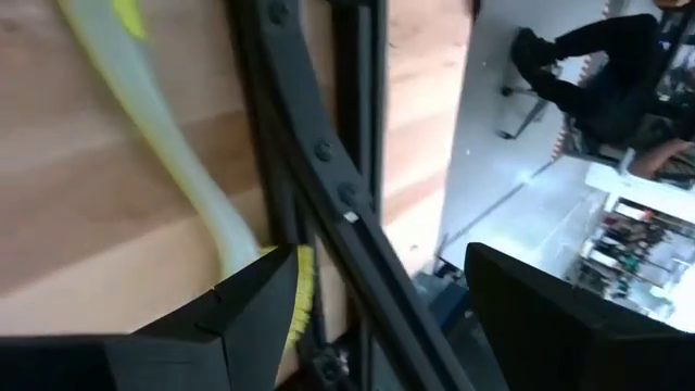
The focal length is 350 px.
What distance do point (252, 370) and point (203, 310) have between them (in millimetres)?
17

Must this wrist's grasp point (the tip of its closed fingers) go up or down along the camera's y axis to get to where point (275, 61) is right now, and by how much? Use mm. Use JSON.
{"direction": "up", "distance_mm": 71}

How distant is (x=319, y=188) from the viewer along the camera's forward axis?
0.507ft

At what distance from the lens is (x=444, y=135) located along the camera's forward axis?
0.29 metres

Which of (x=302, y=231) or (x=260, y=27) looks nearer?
(x=260, y=27)

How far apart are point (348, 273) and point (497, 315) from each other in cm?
8.9

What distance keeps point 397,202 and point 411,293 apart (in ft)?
0.40

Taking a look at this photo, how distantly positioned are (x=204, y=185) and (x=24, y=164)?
0.189 ft

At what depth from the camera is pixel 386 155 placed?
0.25m

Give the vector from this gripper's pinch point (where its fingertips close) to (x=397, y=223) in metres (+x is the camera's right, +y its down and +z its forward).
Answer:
(0.026, 0.004, 0.186)

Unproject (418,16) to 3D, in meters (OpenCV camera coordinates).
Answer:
(0.039, -0.110, 0.214)

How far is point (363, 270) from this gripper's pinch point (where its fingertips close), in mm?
54

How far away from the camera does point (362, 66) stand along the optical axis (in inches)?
6.87

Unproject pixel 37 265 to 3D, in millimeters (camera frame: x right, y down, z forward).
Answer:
(-122, 27, 134)

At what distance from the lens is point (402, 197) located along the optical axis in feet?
0.93

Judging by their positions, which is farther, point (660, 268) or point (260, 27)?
point (660, 268)

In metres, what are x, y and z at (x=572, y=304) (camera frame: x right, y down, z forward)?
(0.041, 0.021, 0.066)

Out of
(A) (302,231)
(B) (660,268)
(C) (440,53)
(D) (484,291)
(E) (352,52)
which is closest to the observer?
(D) (484,291)

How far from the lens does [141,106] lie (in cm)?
12.6

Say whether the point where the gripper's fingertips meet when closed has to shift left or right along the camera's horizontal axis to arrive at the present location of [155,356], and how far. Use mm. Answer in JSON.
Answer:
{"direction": "left", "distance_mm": 34}

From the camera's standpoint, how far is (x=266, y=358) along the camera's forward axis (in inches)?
3.10

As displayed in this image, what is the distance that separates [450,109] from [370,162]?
11.4cm

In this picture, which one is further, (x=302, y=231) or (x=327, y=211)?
(x=302, y=231)

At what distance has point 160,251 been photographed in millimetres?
165

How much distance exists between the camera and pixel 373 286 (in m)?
0.16

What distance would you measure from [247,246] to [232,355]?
104mm

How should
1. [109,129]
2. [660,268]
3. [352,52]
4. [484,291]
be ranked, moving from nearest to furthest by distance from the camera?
1. [484,291]
2. [109,129]
3. [352,52]
4. [660,268]
